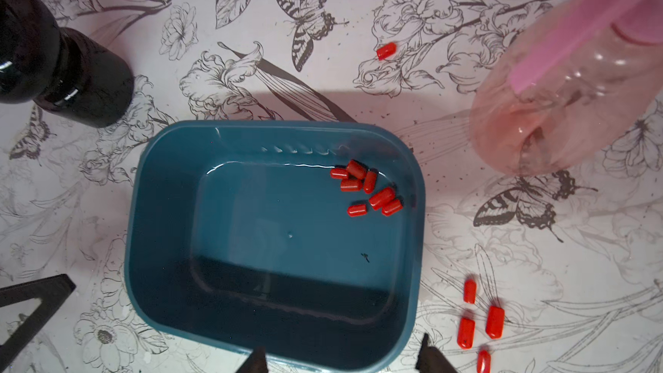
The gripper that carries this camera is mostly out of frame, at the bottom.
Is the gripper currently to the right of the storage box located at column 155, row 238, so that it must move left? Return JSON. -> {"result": true}
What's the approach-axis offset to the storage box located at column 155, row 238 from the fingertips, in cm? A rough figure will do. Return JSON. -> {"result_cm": 15}
